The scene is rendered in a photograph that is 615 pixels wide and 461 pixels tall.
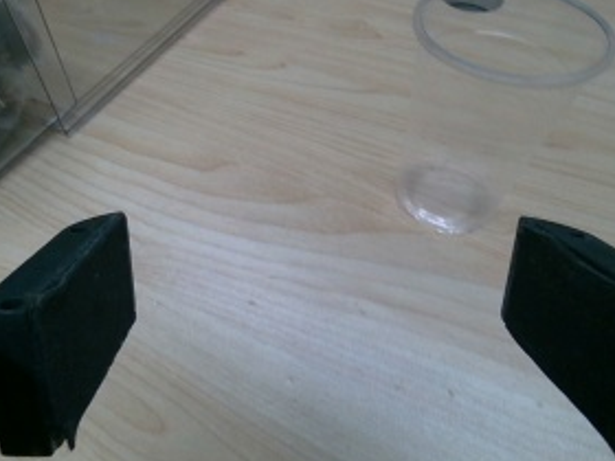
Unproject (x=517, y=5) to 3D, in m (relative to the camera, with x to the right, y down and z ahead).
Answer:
(0.084, -0.091, 0.196)

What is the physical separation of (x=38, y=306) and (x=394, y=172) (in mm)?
217

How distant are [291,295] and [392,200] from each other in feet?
0.248

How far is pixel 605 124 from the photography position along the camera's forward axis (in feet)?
0.952

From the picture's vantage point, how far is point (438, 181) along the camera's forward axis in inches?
8.47

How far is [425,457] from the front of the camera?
0.568 ft

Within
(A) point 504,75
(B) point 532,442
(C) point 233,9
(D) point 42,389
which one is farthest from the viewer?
(C) point 233,9

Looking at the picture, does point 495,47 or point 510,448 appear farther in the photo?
point 495,47

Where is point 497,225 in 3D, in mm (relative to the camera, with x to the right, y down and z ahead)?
(93, -3, 240)

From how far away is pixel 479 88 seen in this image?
16.7 centimetres

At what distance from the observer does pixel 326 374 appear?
19.0 cm

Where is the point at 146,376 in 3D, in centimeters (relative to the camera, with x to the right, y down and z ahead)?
(-6.4, 5.8, 18.5)

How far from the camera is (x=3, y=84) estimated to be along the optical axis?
226 mm

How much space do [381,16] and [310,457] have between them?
1.017 ft

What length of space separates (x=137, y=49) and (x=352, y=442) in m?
0.261

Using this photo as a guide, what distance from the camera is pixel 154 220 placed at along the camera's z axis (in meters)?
0.232

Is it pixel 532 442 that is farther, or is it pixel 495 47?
pixel 495 47

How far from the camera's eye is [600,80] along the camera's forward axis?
316mm

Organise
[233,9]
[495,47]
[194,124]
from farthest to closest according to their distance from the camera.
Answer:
[233,9] → [194,124] → [495,47]

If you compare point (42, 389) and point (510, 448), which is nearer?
point (42, 389)

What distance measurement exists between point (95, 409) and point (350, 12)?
0.319 meters

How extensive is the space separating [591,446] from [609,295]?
0.452 feet

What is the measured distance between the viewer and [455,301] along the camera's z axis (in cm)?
21.2
